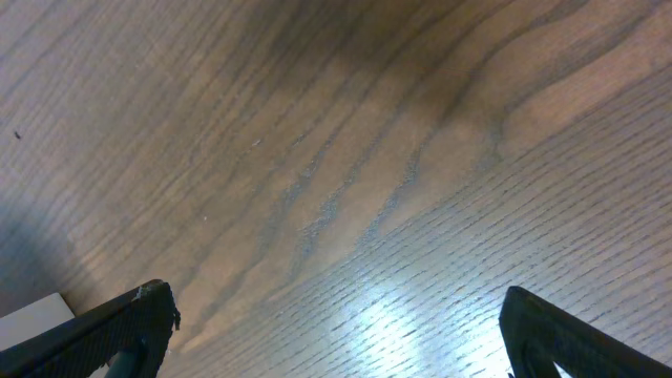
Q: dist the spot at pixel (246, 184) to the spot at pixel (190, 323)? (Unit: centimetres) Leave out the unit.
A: 10.1
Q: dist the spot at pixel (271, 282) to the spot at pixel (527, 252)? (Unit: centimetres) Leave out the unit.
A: 13.2
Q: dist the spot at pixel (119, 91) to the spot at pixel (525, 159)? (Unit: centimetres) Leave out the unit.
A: 21.6
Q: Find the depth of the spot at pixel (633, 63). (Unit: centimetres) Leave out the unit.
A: 13.3
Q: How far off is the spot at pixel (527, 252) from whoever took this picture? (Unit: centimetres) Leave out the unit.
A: 15.6
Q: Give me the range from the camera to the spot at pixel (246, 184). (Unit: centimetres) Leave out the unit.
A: 18.5
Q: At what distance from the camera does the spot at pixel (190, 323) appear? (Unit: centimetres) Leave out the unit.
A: 21.3
